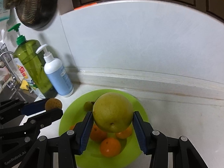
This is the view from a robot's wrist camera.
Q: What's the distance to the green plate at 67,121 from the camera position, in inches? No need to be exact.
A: 9 in
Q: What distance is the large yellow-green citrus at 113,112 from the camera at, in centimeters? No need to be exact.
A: 10 cm
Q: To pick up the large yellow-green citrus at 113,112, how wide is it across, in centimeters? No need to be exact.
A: 5 cm
